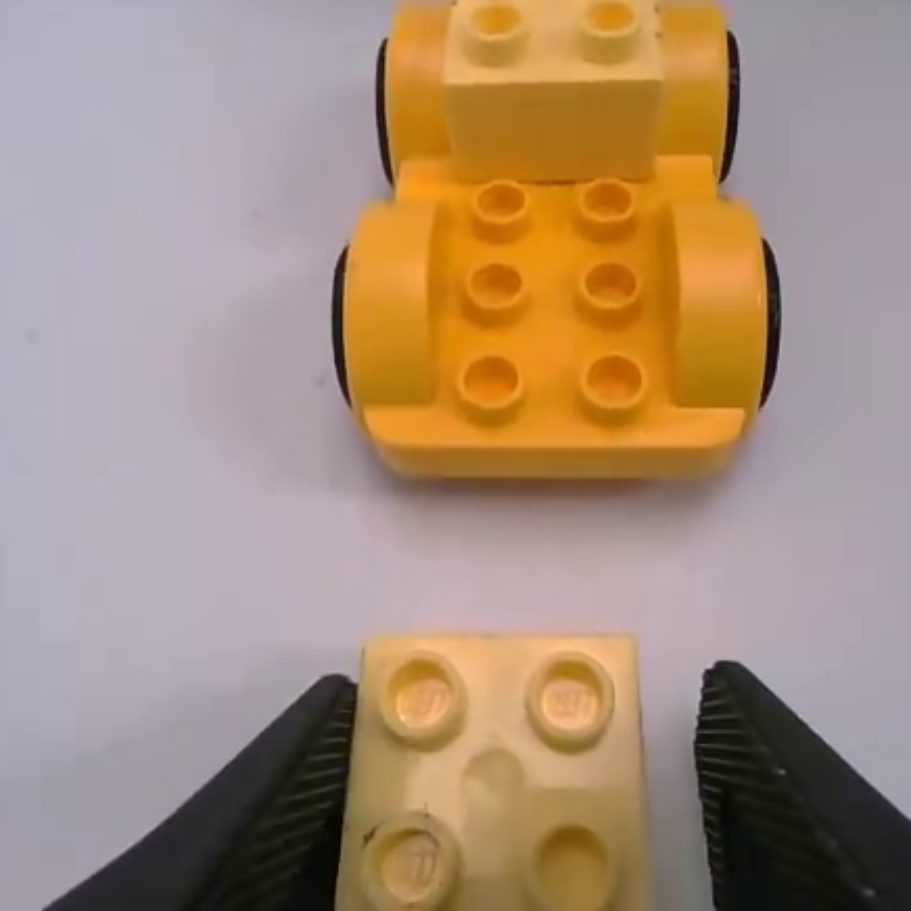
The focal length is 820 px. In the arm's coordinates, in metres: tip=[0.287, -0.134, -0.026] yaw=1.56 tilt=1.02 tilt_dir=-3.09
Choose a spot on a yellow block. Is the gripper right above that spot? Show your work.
Yellow block: at (567, 331)
Going straight down, the gripper lands at: (531, 713)
Gap right in the picture: about 0.006 m
Gap up in the picture: about 0.050 m
Picture right, in the arm's axes = (cos(yaw), sin(yaw)) = (cos(1.56), sin(1.56)) = (0.011, 1.000)
Picture up, in the arm's axes = (-sin(yaw), cos(yaw)) = (-1.000, 0.011)
Move = gap right * picture right + gap up * picture up = 0.006 * (0.011, 1.000) + 0.050 * (-1.000, 0.011) = (-0.050, 0.007) m
Target = tip + move = (0.287, -0.134) + (-0.050, 0.007) = (0.237, -0.127) m
Distance to move = sqrt((-0.050)^2 + 0.007^2) = 0.050 m
Lined up (within 0.02 m)? 0.050 >= 0.02, so no
